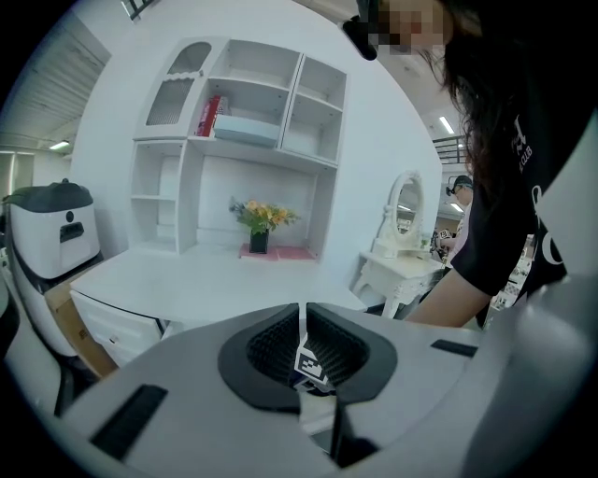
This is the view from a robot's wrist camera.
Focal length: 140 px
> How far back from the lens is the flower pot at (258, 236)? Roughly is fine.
around 67 cm
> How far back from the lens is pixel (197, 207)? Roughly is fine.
around 67 cm
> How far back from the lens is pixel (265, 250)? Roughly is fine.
around 70 cm
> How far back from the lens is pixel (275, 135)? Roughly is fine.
around 47 cm
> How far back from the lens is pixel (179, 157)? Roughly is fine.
around 55 cm
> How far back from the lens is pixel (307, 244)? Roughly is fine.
around 91 cm
